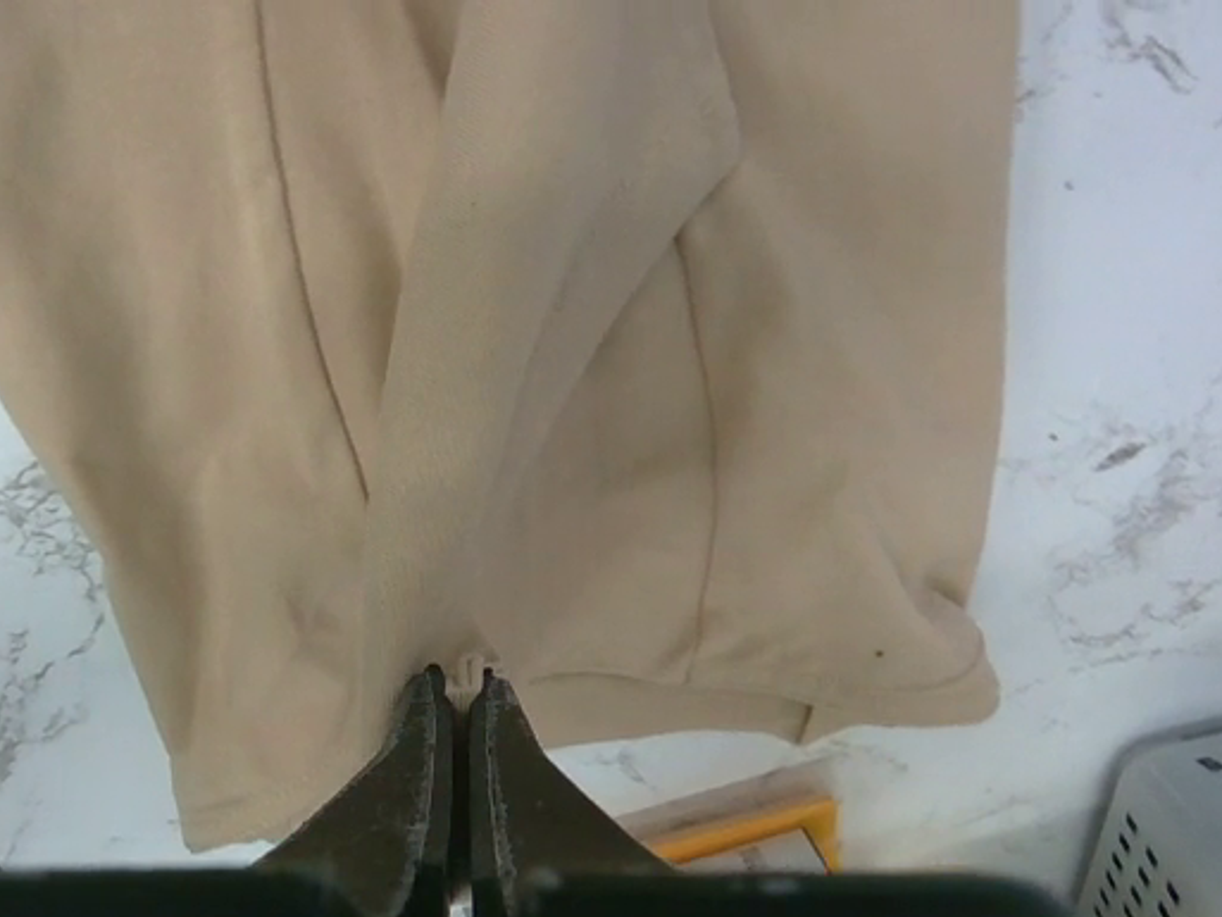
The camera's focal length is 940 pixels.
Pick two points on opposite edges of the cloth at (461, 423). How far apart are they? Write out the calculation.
Physical size ~ 24.1 cm
Edge pixels: (17, 423), (996, 423)
Apparent size = 996 - 17 = 979 px
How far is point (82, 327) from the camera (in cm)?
20.9
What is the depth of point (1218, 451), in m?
0.269
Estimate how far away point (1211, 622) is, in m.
0.305
